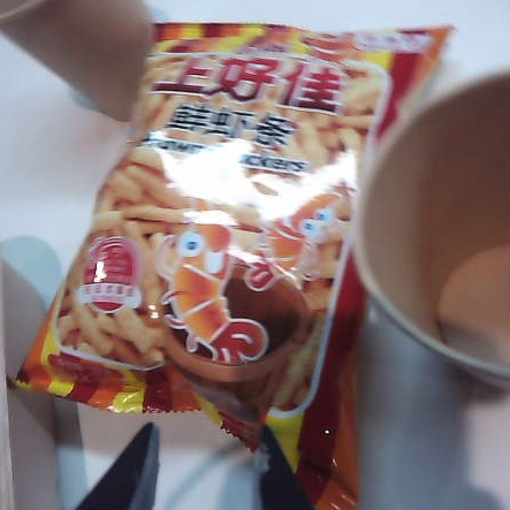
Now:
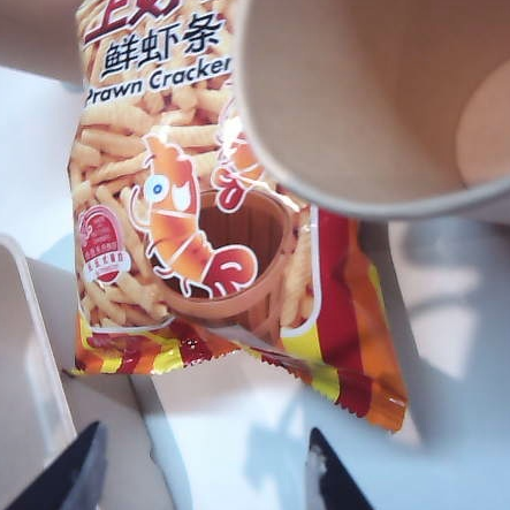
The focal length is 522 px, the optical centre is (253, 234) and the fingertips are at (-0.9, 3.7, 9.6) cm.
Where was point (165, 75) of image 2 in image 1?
[227, 151]
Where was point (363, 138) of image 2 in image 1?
[405, 274]
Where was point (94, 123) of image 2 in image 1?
[145, 164]
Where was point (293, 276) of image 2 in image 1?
[297, 365]
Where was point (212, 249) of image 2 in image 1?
[229, 316]
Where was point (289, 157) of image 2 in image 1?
[382, 280]
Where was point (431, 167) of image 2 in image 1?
[424, 305]
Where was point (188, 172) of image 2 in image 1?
[225, 241]
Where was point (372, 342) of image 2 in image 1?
[344, 443]
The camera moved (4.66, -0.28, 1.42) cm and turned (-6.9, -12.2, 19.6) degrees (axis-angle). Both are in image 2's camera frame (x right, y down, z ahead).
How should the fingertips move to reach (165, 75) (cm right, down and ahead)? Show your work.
In image 1: (227, 151)
Lens distortion: small
With the camera's turn undone = (227, 151) rotated by (6.9, 12.2, -19.6) degrees = (299, 80)
Parallax in x = 299 - 165 = 134 px
Pixels from centre = 299 - 253 = 46 px
Depth = (focal length × move right - pixels from centre × move ahead) / parallax = (522 × 4.66 - 46 × 1.42) / 134 = (2432.52 - 65.32) / 134 = 2367.2 / 134 = 17.7 cm
Right of the camera = (x - centre x) × depth / focal length = (165 - 253) × 17.7 / 522 = -3.0 cm
Down from the camera = (y - centre y) × depth / focal length = (75 - 234) × 17.7 / 522 = -5.4 cm
Offset = (right, down, depth) - fingertips = (-3.0, -5.4, 17.7) - (-0.9, 3.7, 9.6) = (-2.1, -9.1, 8.1) cm
If I closed now, would that point be between the fingertips? no
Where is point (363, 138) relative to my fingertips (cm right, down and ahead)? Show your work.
In image 1: (405, 274)
Lens distortion: small
With the camera's turn undone = (405, 274) rotated by (6.9, 12.2, -19.6) degrees = (529, 134)
Parallax in x = 529 - 363 = 166 px
Pixels from centre = 529 - 253 = 276 px
Depth = (focal length × move right - pixels from centre × move ahead) / parallax = (522 × 4.66 - 276 × 1.42) / 166 = (2432.52 - 391.92) / 166 = 2040.6 / 166 = 12.3 cm
Right of the camera = (x - centre x) × depth / focal length = (363 - 253) × 12.3 / 522 = 2.6 cm
Down from the camera = (y - centre y) × depth / focal length = (138 - 234) × 12.3 / 522 = -2.3 cm
Offset = (right, down, depth) - fingertips = (2.6, -2.3, 12.3) - (-0.9, 3.7, 9.6) = (3.5, -6.0, 2.7) cm
If I closed now, would that point be between the fingertips? no
